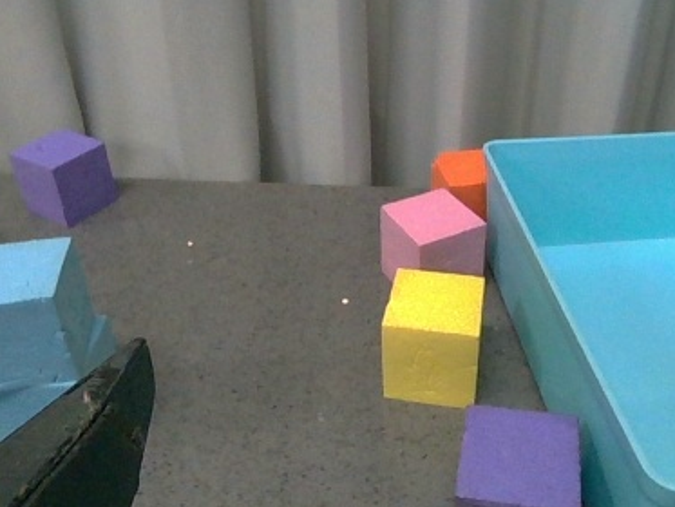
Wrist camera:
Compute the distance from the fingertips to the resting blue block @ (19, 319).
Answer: about 0.34 metres
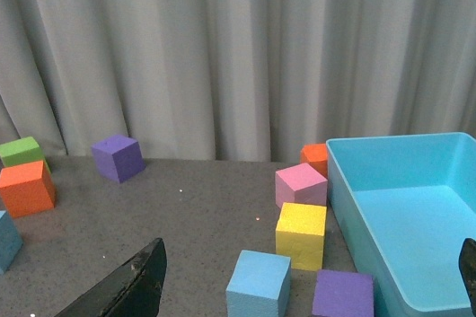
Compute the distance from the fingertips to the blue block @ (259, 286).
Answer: about 0.29 metres
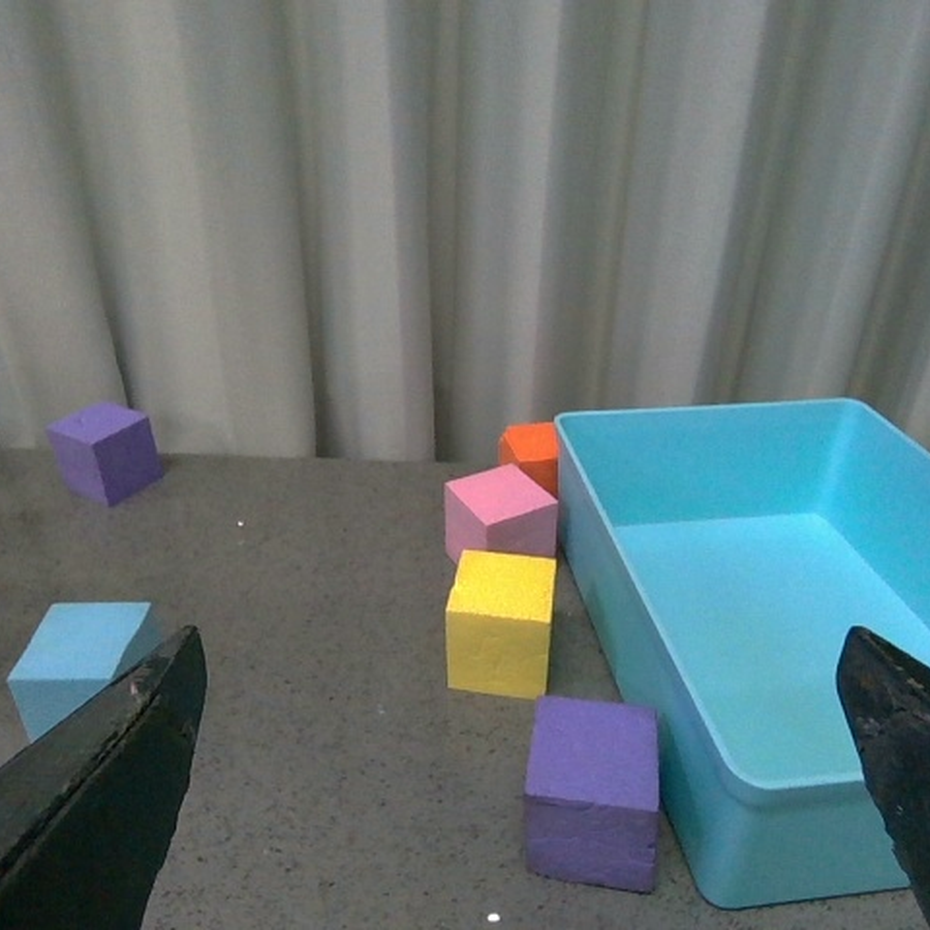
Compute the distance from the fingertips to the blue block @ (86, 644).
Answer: about 0.38 metres
